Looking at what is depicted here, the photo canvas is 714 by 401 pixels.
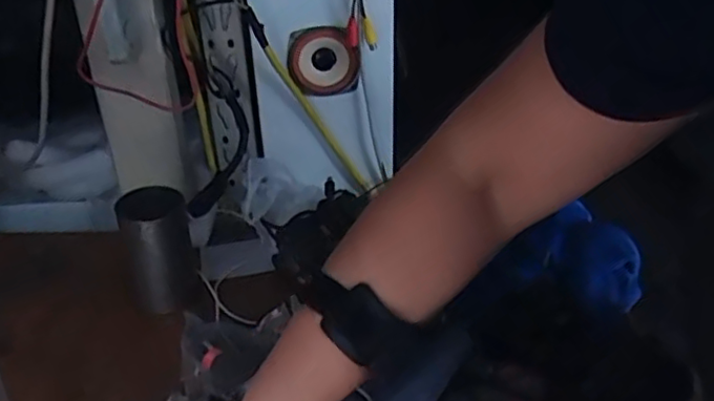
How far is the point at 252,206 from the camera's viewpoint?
0.718 meters

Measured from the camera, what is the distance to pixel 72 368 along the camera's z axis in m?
0.600

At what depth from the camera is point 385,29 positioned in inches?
26.45

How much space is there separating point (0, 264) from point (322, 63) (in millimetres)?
420

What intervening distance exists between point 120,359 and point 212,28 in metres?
0.352

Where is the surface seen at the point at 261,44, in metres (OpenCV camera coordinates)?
(-0.094, -0.155, 0.654)

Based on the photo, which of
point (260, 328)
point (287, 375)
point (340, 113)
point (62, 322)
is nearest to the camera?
point (287, 375)

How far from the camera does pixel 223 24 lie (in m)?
0.707

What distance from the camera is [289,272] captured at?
67.0cm

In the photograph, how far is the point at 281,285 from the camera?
67.3 cm

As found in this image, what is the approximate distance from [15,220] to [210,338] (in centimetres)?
38.9

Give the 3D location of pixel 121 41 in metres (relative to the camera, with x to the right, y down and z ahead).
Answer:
(-0.227, -0.153, 0.633)

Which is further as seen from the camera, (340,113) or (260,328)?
(340,113)

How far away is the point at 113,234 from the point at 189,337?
0.250m

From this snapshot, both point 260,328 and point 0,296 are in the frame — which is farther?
point 0,296

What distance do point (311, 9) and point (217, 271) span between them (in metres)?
0.294

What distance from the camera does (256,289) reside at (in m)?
0.686

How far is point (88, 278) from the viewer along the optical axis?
0.709 m

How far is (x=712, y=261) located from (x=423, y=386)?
17.1 cm

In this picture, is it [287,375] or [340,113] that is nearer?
[287,375]

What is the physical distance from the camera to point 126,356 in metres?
0.621

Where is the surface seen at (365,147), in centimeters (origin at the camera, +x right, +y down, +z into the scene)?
(1.0, -6.0, 74.2)

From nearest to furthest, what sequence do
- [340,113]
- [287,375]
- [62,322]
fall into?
[287,375] < [62,322] < [340,113]
